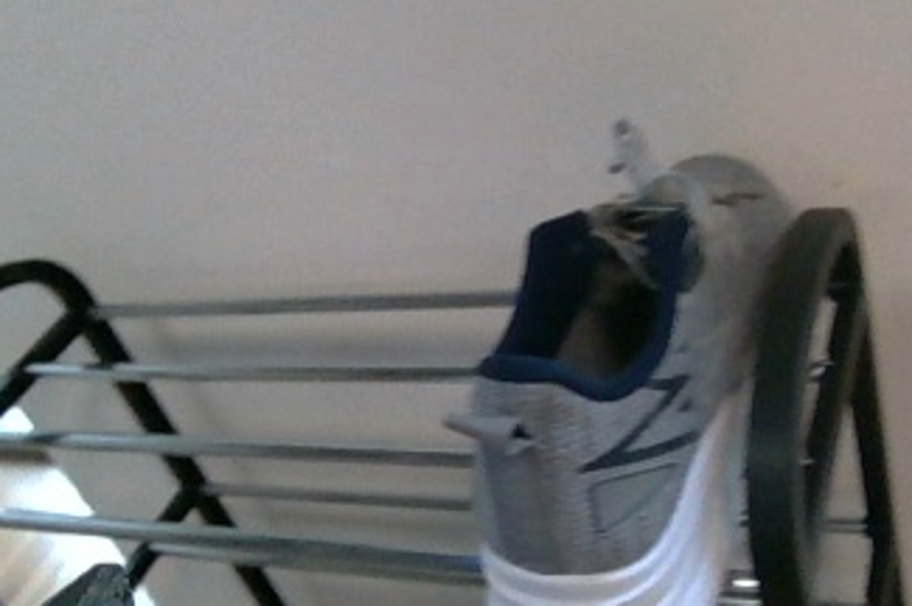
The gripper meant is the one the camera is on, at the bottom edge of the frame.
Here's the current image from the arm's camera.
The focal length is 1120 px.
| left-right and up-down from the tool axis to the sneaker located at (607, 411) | 2.2 cm right, then 11.3 cm down |
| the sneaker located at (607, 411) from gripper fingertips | 23.5 cm |
